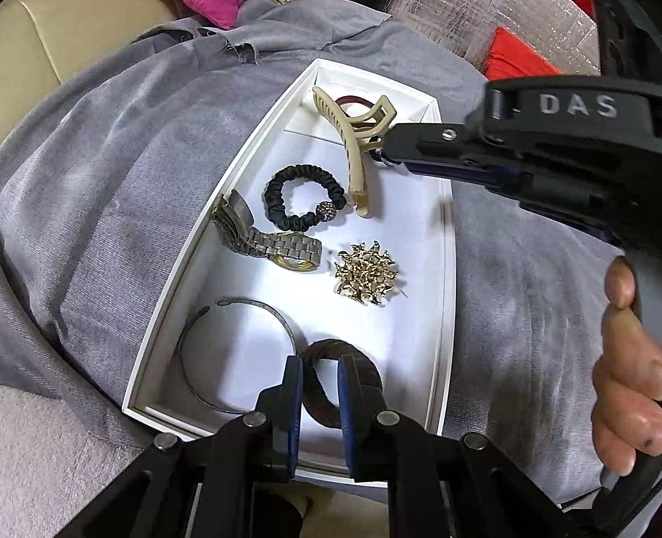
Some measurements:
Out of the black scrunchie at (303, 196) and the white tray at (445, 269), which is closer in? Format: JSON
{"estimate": "white tray"}
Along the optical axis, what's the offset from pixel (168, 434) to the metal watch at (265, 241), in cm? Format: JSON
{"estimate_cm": 10.0}
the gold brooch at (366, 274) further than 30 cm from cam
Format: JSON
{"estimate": false}
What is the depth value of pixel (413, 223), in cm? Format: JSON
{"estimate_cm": 20.9}
